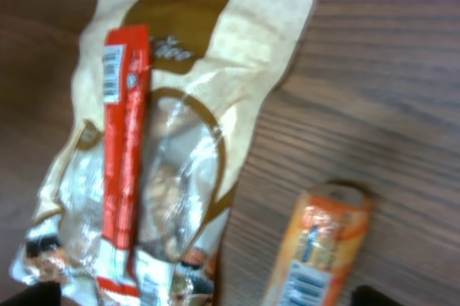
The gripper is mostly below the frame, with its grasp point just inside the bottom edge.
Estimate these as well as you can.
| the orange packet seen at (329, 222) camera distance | 11.8 cm |
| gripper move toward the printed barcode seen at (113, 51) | 5.3 cm left, 6.1 cm up, 12.6 cm forward |
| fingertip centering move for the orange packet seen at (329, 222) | 4.4 cm right, 0.8 cm up |
